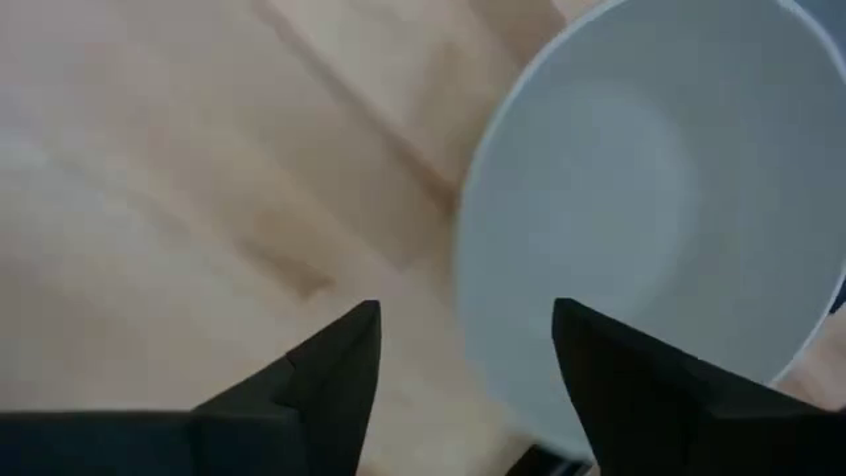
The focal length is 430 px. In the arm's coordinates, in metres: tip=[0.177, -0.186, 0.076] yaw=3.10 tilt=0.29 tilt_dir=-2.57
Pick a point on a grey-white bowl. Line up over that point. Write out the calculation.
Grey-white bowl: at (648, 198)
Where the gripper would land: (403, 246)
Gap right in the picture: about 0.127 m
Gap up in the picture: about 0.019 m
Picture right, in the arm's axes = (cos(yaw), sin(yaw)) = (cos(3.10), sin(3.10)) = (-0.999, 0.042)
Picture up, in the arm's axes = (-sin(yaw), cos(yaw)) = (-0.042, -0.999)
Move = gap right * picture right + gap up * picture up = 0.127 * (-0.999, 0.042) + 0.019 * (-0.042, -0.999) = (-0.128, -0.014) m
Goal = tip + move = (0.177, -0.186) + (-0.128, -0.014) = (0.049, -0.200) m
Length of the move = sqrt((-0.128)^2 + (-0.014)^2) = 0.129 m
Lined up already (within 0.02 m)? 0.129 >= 0.02, so no
